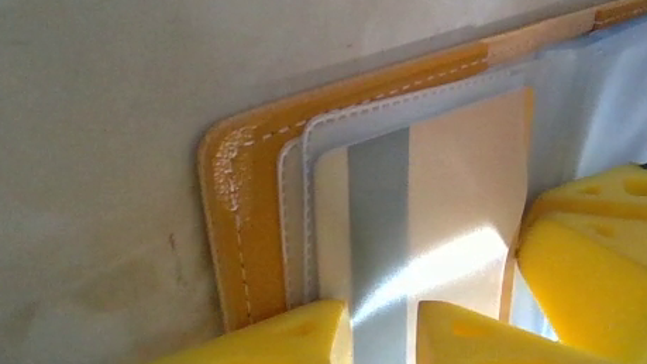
In the gripper's frame, the card holder near column 253, row 205 sits relative to its pointing line, up or down, at 28 mm up.
The planar move that aligns the end effector with the tan credit card near column 464, row 177 is 16 mm to the right and 15 mm up.
The along-axis distance from the fingertips to the tan credit card near column 464, row 177 works out to 23 mm.
The off-center distance of the card holder near column 253, row 205 from the gripper centerline is 18 mm to the left.
Measured from the camera, the card holder near column 253, row 205 is 76 mm away.
